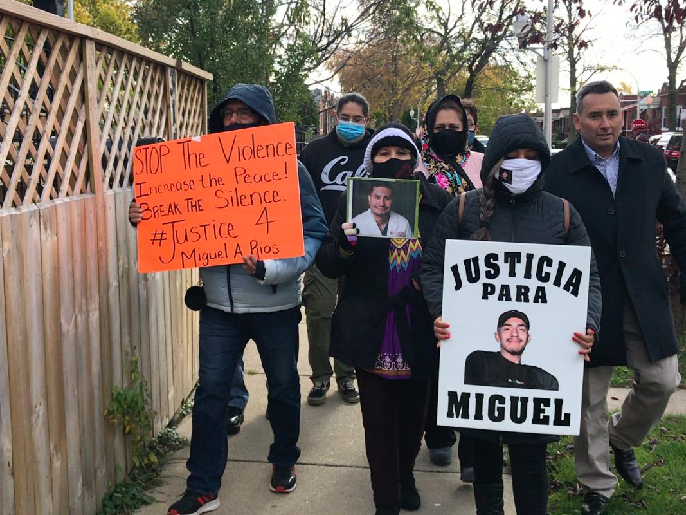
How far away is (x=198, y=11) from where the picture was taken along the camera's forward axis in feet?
29.6

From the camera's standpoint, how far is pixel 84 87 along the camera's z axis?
11.9 feet

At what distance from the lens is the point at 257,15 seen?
9469 mm

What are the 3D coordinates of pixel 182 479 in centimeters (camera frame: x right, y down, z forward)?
(-84, 117, 416)

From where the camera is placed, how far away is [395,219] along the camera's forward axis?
3.34 metres

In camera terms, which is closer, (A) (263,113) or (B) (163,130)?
(A) (263,113)

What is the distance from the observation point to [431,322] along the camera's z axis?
347cm

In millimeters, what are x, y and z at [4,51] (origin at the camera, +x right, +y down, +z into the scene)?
(-1204, -731, 2818)

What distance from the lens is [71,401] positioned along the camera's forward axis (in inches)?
133

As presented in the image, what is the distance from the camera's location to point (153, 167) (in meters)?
3.61

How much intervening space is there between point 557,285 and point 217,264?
4.94ft

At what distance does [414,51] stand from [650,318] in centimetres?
1329

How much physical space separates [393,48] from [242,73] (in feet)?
46.3

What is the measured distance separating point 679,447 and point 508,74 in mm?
18894

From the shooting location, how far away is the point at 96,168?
12.2ft

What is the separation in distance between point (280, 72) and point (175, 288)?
230 inches

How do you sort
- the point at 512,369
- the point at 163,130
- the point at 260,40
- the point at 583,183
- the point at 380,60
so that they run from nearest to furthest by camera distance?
the point at 512,369, the point at 583,183, the point at 163,130, the point at 260,40, the point at 380,60

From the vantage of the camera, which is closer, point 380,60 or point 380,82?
point 380,60

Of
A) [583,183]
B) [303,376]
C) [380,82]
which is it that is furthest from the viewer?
[380,82]

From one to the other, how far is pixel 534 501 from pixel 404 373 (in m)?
0.75

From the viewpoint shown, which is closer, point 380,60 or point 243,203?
point 243,203

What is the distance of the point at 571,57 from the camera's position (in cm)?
2814

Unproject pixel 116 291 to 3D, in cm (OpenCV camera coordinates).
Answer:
(-112, 17, 391)
